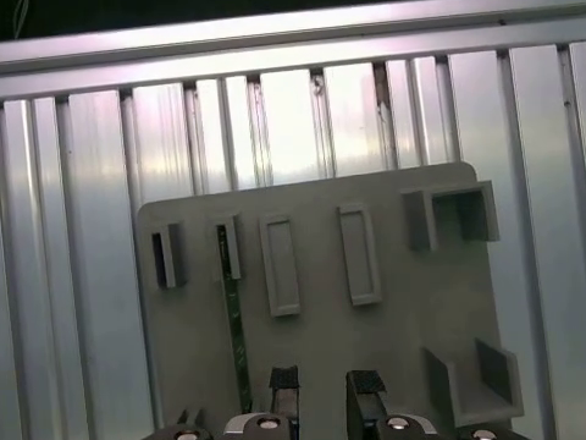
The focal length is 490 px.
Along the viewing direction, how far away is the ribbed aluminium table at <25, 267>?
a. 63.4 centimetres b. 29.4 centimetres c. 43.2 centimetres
b
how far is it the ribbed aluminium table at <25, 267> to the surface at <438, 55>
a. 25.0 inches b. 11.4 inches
b
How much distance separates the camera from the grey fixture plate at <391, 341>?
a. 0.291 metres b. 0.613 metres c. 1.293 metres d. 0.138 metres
a
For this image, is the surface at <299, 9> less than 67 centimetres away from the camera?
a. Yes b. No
b
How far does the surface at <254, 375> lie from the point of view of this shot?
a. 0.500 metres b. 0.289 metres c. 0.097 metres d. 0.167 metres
b
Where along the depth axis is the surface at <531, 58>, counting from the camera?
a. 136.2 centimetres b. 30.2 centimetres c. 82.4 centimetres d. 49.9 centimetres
b
